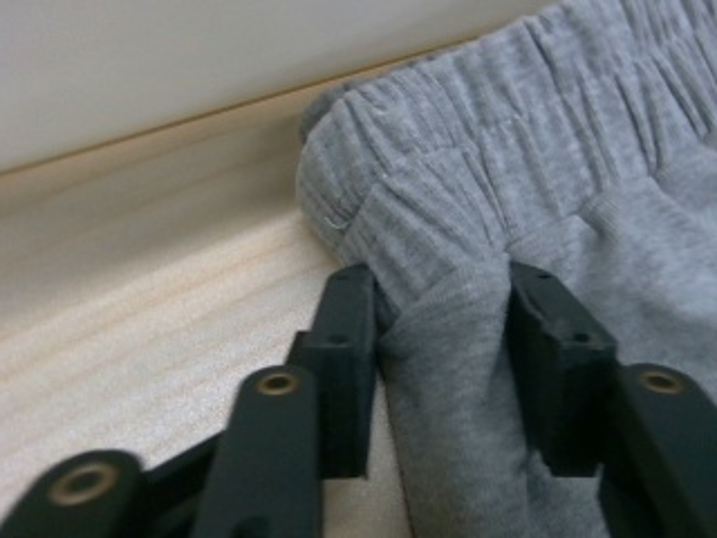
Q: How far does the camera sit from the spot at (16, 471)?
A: The spot at (16, 471) sits about 9.6cm away.
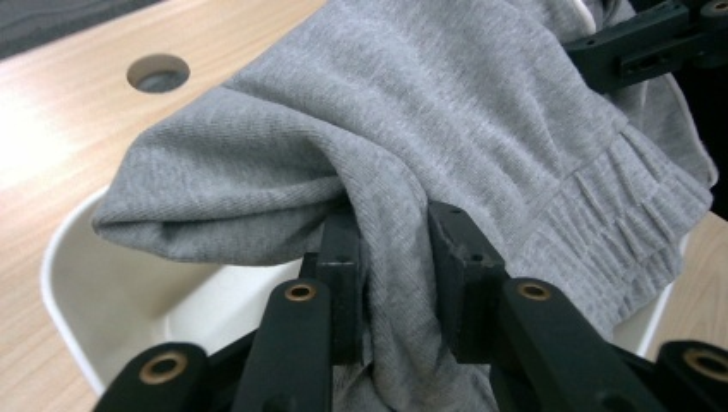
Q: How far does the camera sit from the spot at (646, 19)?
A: The spot at (646, 19) sits about 11.5cm away.
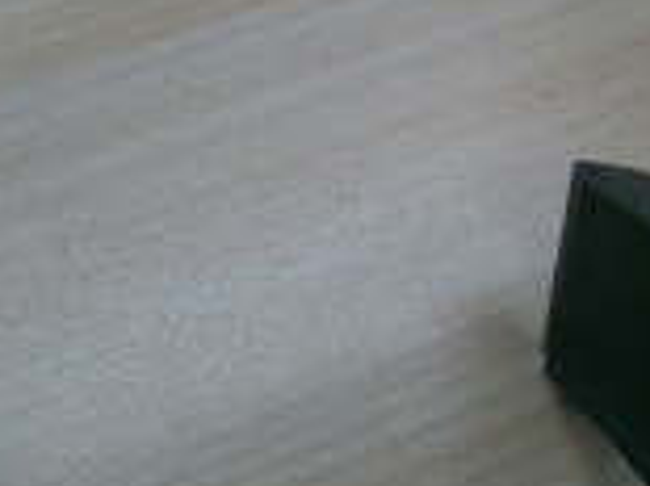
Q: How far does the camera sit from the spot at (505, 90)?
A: The spot at (505, 90) sits about 12.5cm away.
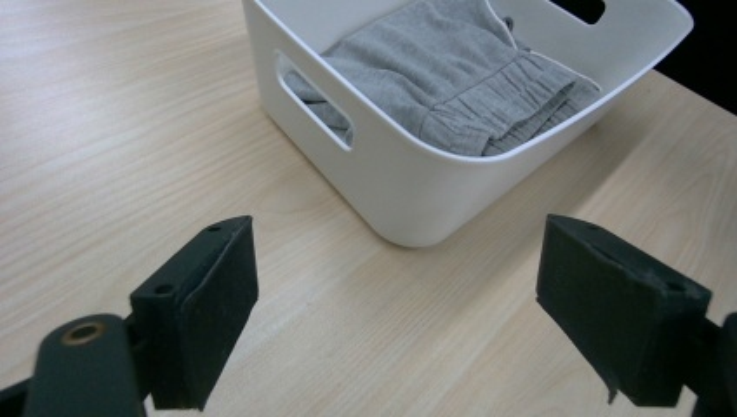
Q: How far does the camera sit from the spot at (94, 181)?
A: The spot at (94, 181) sits about 22.9cm away.
